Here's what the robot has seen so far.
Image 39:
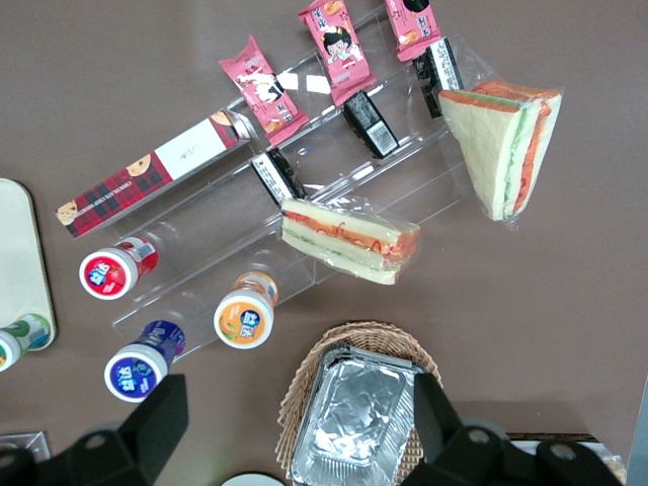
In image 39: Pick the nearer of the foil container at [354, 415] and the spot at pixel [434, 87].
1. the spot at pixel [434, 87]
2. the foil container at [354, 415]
1
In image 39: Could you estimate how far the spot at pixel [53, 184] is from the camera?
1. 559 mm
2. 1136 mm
1
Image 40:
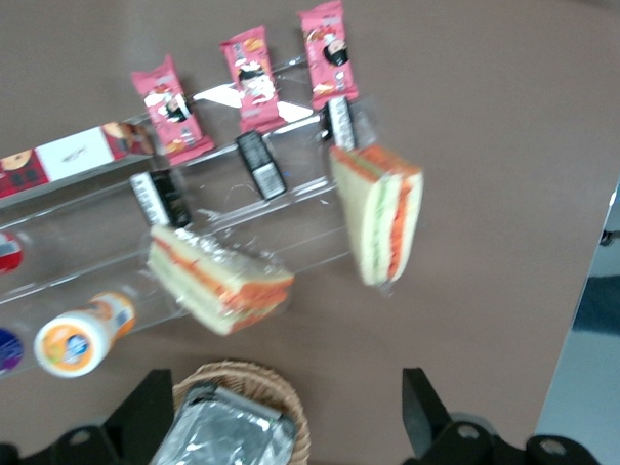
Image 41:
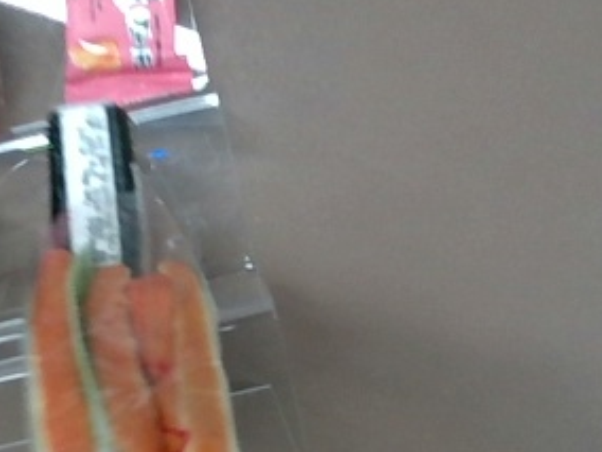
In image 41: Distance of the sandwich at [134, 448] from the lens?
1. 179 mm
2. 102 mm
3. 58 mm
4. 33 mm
1
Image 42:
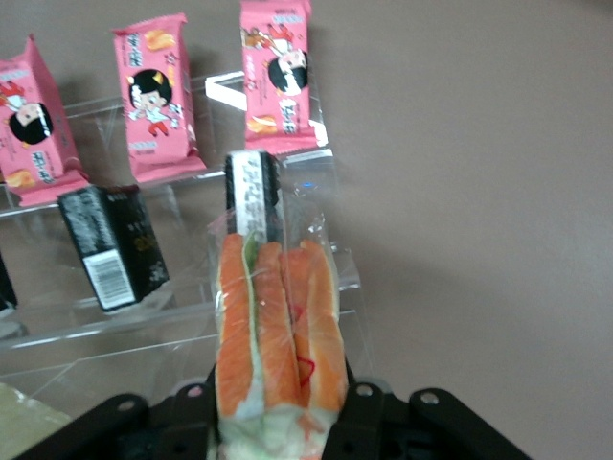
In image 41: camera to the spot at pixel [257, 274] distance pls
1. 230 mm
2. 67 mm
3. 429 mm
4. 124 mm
3
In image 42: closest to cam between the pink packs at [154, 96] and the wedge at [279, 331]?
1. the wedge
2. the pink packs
1
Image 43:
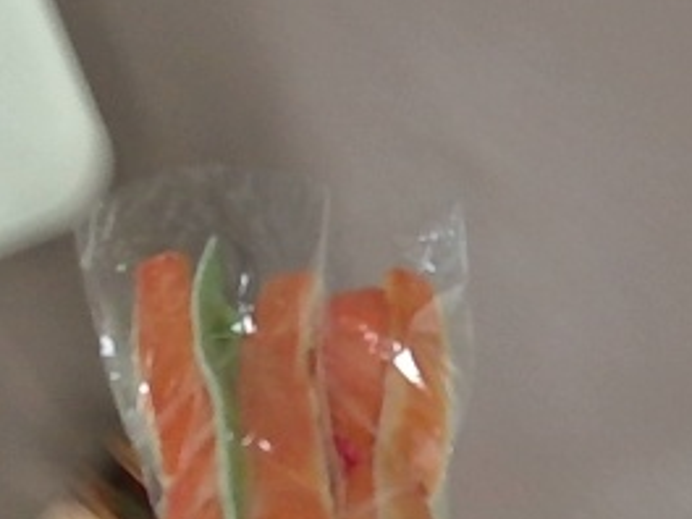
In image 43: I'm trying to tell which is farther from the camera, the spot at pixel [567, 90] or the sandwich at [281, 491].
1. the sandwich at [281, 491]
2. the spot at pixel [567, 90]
2
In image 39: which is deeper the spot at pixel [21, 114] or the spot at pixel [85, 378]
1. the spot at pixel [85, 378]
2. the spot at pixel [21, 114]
1
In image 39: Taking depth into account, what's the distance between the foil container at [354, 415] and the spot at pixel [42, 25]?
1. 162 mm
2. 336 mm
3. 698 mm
3
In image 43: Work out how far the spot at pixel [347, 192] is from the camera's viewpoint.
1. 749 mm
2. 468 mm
2
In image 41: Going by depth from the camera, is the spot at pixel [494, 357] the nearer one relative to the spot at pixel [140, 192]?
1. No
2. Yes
1
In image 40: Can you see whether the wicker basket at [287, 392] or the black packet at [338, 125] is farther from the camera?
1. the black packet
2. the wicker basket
2
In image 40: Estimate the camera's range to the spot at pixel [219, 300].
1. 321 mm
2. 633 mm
1
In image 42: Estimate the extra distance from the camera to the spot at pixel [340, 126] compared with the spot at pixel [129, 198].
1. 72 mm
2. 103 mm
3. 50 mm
2
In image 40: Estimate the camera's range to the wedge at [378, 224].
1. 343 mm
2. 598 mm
1
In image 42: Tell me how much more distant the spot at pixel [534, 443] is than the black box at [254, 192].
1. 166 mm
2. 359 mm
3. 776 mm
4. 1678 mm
1
